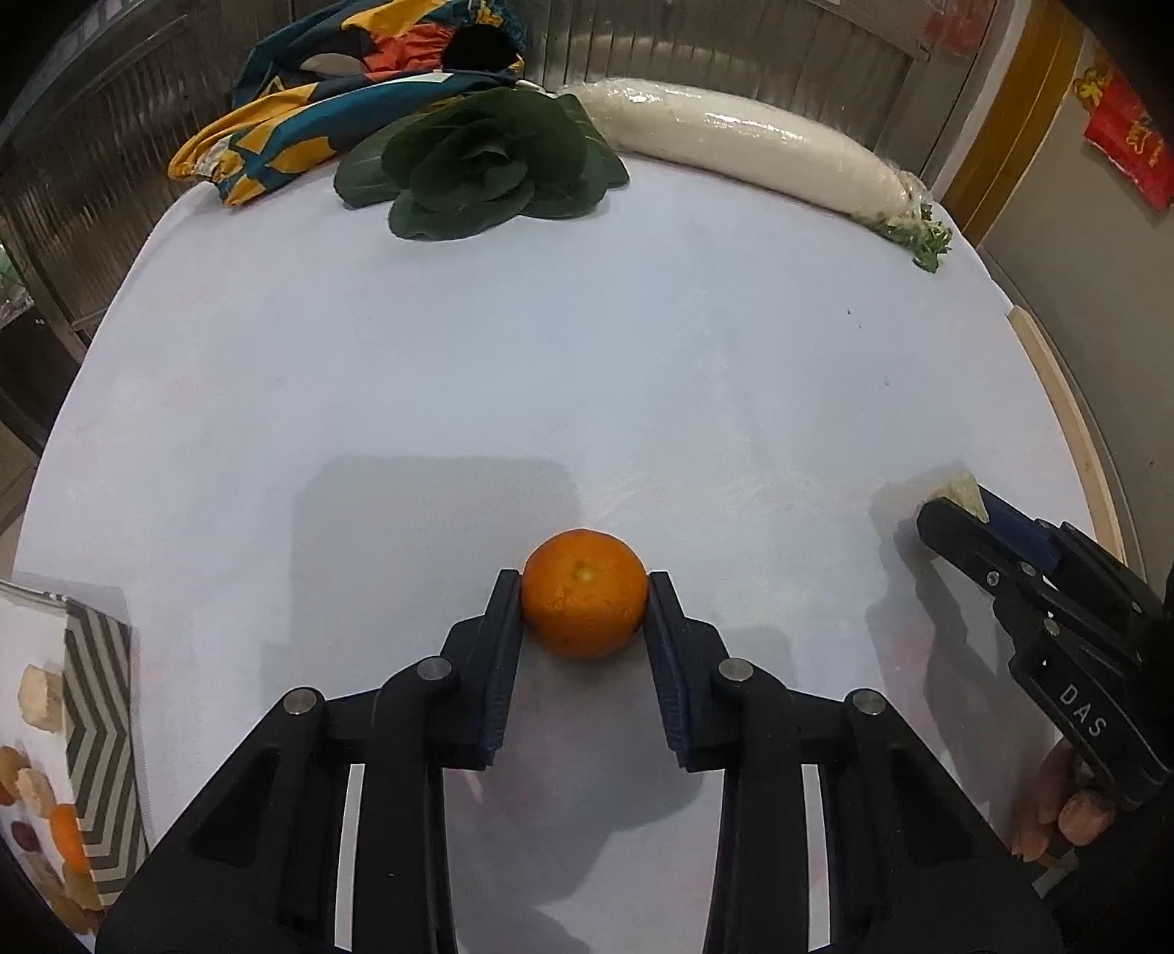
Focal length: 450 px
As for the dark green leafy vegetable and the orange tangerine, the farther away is the dark green leafy vegetable.
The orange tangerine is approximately 3.1 cm in width.
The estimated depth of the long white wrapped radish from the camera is 24.5 cm.
